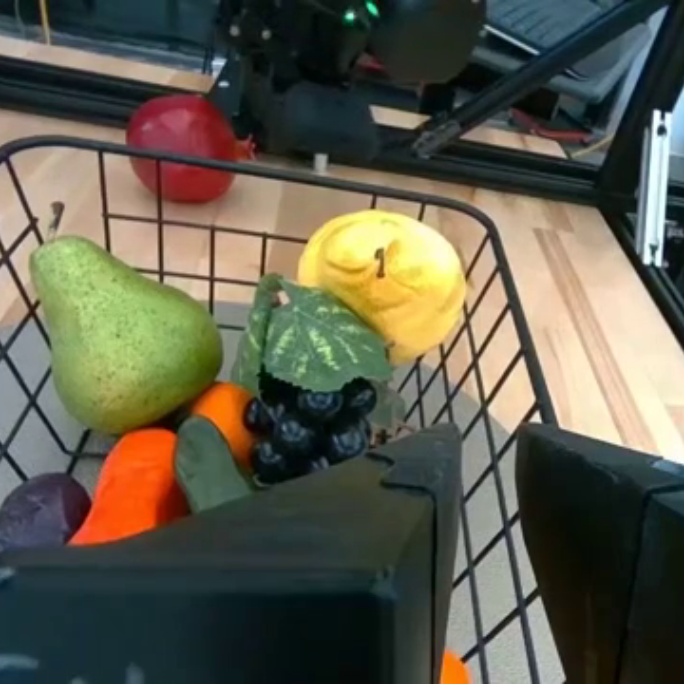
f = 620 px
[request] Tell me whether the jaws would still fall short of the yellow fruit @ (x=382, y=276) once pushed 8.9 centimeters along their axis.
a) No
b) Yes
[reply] b
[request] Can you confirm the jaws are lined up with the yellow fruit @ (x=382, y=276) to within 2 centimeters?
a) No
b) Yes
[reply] a
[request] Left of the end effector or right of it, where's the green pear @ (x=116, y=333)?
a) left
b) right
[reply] a
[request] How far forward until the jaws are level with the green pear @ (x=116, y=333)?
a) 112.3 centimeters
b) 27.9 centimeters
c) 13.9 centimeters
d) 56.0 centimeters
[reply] c
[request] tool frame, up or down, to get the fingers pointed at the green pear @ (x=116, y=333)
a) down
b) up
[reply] a
